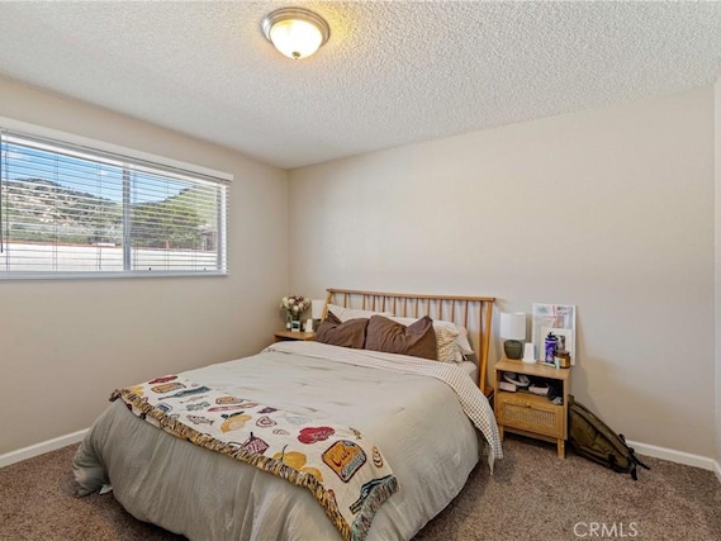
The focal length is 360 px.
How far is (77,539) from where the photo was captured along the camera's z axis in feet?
5.25

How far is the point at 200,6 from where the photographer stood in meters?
1.59

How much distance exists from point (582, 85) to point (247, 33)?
2054mm

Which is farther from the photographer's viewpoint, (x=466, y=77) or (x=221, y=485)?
(x=466, y=77)

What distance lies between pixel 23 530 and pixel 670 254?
3991 millimetres

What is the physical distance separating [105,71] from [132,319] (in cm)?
177

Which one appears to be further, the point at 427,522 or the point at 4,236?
the point at 4,236

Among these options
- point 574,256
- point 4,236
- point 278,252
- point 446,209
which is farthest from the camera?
point 278,252

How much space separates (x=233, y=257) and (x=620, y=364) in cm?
338

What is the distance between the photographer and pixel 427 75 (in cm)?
220

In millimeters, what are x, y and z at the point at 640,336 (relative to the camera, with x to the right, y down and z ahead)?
(1912, 452, 2555)

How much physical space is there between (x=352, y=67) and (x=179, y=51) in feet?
3.15

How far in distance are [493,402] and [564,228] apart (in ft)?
4.65

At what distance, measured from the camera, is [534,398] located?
2596 mm

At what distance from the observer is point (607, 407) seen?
8.68ft

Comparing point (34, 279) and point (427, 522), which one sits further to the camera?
point (34, 279)

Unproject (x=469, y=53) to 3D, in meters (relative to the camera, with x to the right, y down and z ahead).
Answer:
(0.59, -1.18, 1.98)

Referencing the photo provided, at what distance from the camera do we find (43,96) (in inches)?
91.3

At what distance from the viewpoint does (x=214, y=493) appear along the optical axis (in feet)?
4.63

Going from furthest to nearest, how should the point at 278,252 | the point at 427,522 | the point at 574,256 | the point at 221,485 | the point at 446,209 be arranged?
the point at 278,252 > the point at 446,209 > the point at 574,256 > the point at 427,522 > the point at 221,485

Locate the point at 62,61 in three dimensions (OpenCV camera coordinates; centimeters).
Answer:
(-172, -121, 198)

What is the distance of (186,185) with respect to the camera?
323 cm

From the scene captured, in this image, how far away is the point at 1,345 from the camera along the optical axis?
216 cm
